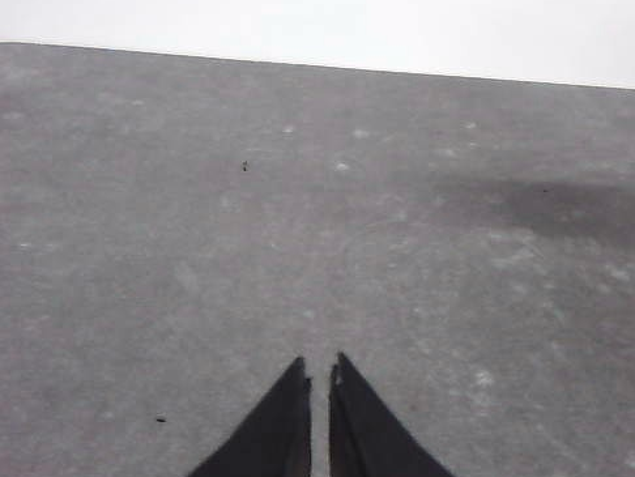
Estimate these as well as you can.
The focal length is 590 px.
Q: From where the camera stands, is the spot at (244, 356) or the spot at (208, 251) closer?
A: spot at (244, 356)
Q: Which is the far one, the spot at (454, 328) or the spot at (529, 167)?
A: spot at (529, 167)
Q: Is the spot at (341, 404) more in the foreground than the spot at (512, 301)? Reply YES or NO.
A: YES.
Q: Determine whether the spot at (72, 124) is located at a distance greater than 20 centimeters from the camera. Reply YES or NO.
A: YES.
